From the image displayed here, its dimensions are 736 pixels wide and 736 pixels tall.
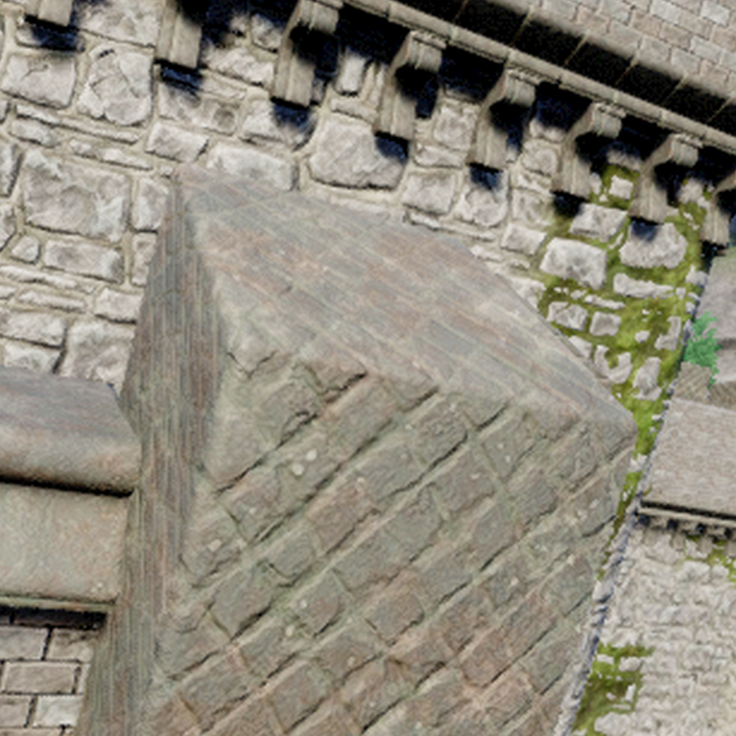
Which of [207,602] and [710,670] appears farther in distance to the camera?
[710,670]

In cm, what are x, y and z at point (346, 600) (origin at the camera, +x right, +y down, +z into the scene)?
(-7, 64, 215)

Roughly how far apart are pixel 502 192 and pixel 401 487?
5829mm

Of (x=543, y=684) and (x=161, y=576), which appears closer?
(x=161, y=576)

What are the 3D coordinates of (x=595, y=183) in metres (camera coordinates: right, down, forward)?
(2.18, -1.84, 7.99)

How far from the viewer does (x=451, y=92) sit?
7.06 metres

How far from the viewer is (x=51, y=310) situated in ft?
19.0

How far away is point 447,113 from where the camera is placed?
7078 millimetres

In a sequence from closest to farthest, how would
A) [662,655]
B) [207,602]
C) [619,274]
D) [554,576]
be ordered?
1. [207,602]
2. [554,576]
3. [619,274]
4. [662,655]

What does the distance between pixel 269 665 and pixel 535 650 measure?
2.88 feet

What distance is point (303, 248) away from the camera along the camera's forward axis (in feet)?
8.50

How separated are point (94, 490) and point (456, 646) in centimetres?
121

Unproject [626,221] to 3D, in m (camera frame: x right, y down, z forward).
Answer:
(2.54, -1.50, 8.27)

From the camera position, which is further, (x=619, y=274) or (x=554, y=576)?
(x=619, y=274)

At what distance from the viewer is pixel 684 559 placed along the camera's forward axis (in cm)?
2234

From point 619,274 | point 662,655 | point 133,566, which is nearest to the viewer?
point 133,566

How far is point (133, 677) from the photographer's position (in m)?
2.08

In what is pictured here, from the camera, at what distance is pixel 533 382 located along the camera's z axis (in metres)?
2.43

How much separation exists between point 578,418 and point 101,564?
154cm

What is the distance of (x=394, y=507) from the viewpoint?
2.16 meters

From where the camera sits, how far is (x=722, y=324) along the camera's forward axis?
61.1 metres

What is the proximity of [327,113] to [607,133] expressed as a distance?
2724 mm

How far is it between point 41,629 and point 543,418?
1.73 m
